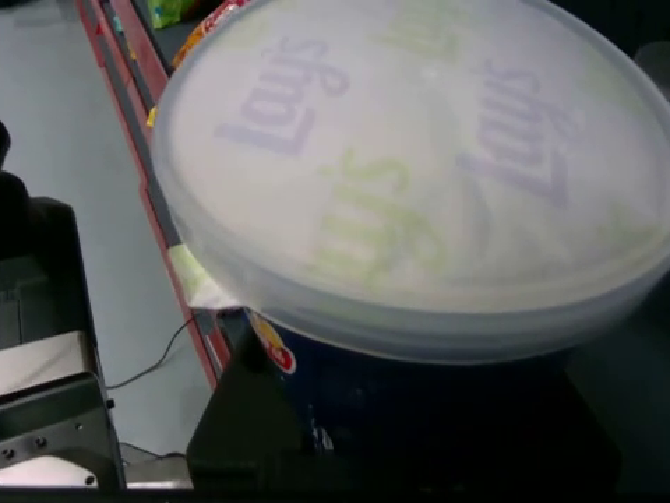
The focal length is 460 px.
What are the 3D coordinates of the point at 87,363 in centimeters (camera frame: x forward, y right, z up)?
(44.3, -23.8, -10.8)

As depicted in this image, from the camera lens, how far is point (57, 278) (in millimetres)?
498

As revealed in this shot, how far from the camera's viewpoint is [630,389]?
1.161 ft

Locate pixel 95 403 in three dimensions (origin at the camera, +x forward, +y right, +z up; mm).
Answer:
(448, -233, -148)

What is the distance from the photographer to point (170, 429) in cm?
109.7

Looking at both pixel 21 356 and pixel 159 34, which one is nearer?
pixel 21 356

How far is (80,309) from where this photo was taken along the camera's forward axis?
0.48 meters

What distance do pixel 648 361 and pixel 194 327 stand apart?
1.03 m

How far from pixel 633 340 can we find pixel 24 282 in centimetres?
59.1

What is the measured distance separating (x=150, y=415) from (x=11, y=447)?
0.75 meters

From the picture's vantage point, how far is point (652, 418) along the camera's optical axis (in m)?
0.34

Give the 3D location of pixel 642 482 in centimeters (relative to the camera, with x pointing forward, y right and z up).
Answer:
(31.1, 21.0, -15.8)

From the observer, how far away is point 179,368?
1.18 metres

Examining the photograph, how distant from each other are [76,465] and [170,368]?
0.79 m

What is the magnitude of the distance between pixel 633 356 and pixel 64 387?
0.50 metres

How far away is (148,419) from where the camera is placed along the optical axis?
1.11m

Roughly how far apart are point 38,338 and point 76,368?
0.177 ft

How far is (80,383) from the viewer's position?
1.430 ft

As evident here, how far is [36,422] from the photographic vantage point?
42.7 cm
